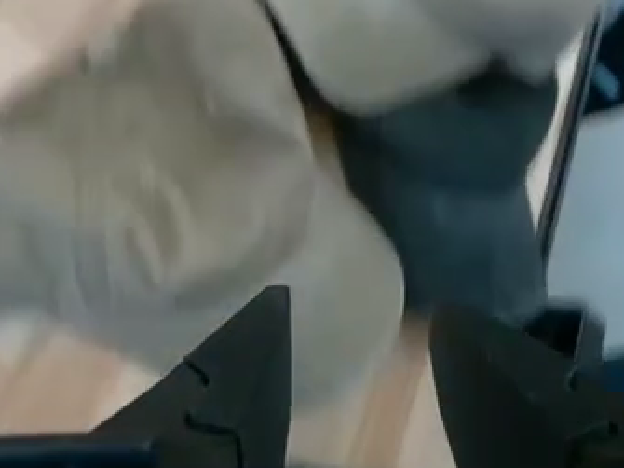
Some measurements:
In the approach direction, what's the distance between the fingertips and the hat at [162, 217]?

17.4 cm.

How much distance separates the camera from the tan brim at [380, 55]?

32.7 cm.

Where does the hat at [162, 217] sit laterally compared with the fingertips?

Left: 8.3 cm.

Vertically, in the tool's frame, how far is it from the tool tip's line to the tan brim at [380, 55]?

Up: 2.3 cm.

how much do we shift the wrist sideways to center the fingers on the tan brim at [380, 55]

Right: 2.5 cm.

